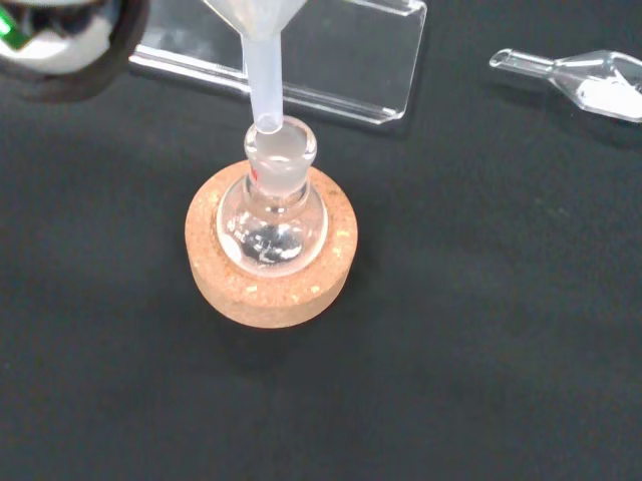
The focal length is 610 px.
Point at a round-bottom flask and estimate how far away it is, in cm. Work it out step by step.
Position in the image: (273, 214)
Edges: (219, 206), (316, 191)
Size in pixels = sqrt((316 - 219)^2 + (206 - 191)^2) = 98 px
Actual size ≈ 4.3 cm
Depth = focal length * actual size / size in pixels = 610 * 4.3 / 98 = 26.8 cm
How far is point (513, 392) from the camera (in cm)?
28.6
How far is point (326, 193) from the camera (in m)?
0.29
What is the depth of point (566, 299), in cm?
31.1
